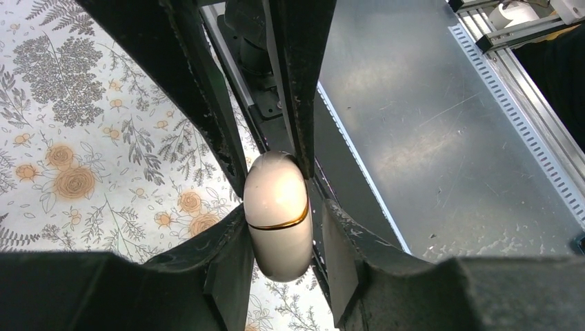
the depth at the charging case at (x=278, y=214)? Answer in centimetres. Roughly 10cm
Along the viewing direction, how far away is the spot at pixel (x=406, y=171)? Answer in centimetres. Roughly 48cm
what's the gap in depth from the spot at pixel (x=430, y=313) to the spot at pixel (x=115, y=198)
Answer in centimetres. Roughly 33cm
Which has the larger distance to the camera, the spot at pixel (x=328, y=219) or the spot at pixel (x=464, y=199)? The spot at pixel (x=464, y=199)
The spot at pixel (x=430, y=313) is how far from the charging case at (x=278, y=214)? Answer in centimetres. Roughly 6cm
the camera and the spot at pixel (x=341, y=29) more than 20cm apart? Yes
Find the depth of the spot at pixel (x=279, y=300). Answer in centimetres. Roughly 38cm
